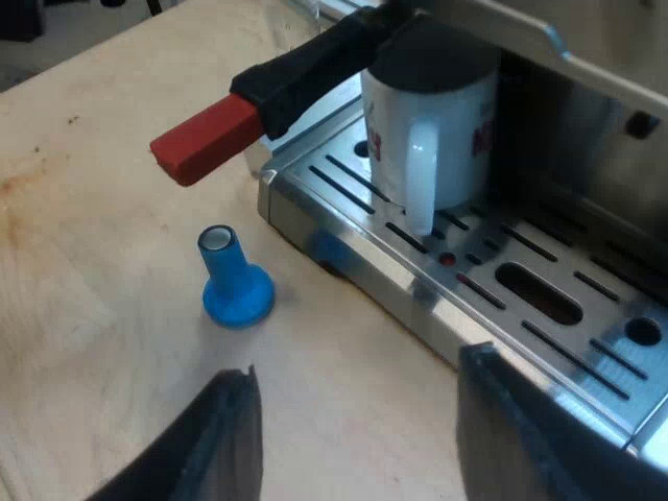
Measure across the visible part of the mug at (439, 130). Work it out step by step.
True size ≈ 7.7 cm
Edges: (365, 124), (492, 135)
Size in the image = √((492 − 365)² + (135 − 124)²) = 127 px
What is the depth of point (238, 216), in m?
0.51
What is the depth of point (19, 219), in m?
0.54
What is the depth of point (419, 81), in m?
0.35
